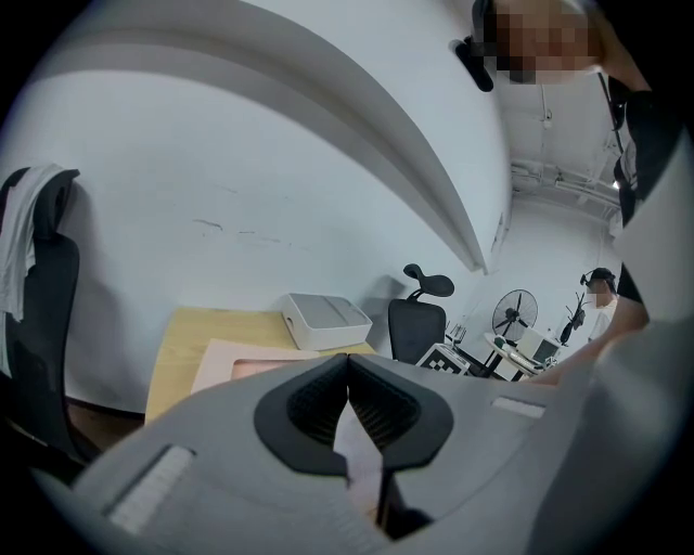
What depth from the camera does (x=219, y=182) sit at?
1.083ft

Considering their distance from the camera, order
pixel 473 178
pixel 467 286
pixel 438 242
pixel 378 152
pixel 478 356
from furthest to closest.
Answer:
pixel 478 356
pixel 467 286
pixel 438 242
pixel 473 178
pixel 378 152

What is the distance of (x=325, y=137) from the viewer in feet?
1.40

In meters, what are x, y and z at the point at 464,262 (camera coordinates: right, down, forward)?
(1.335, -0.144, 1.641)

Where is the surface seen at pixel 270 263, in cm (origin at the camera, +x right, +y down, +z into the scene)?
(-24.9, -3.7, 49.7)

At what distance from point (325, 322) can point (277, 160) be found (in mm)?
493

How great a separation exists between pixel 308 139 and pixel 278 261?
1.303ft

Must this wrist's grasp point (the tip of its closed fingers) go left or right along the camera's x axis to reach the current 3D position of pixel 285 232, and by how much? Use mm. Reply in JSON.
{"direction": "left", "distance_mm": 203}

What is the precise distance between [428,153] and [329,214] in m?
0.46

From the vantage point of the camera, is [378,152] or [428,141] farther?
[378,152]

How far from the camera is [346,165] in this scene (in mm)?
504

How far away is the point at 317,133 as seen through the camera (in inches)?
16.06

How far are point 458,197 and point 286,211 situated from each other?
853mm

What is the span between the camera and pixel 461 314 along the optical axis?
8.398 feet

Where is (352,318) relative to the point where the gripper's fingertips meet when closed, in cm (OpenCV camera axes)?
(1.0, 9.9, 45.8)

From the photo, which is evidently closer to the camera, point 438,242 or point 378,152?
point 378,152

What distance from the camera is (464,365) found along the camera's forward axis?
0.19 meters

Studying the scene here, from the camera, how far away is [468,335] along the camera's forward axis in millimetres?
2589

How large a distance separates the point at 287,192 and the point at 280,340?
17.49 inches

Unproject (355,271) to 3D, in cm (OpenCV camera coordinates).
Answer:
(3.2, -1.7, 71.5)

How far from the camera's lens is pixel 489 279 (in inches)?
98.46

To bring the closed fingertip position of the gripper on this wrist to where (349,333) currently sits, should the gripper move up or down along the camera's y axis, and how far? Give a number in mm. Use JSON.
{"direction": "down", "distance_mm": 135}

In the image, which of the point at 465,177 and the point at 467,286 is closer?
the point at 465,177

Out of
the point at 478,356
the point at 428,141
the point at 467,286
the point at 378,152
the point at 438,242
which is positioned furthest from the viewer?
the point at 478,356

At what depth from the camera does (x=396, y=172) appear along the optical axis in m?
0.64

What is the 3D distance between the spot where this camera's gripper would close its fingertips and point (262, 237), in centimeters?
46.4

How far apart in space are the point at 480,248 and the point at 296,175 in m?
1.75
